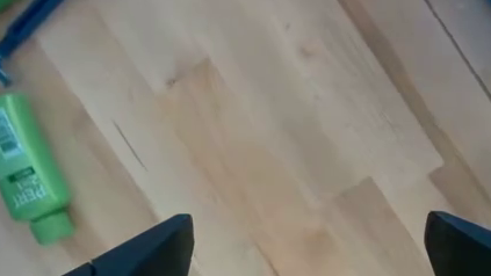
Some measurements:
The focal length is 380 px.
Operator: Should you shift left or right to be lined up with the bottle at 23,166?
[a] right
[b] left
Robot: b
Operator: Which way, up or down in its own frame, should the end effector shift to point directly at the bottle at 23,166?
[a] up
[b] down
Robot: b
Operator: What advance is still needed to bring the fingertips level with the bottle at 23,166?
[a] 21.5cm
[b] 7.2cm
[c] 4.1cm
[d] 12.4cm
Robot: d
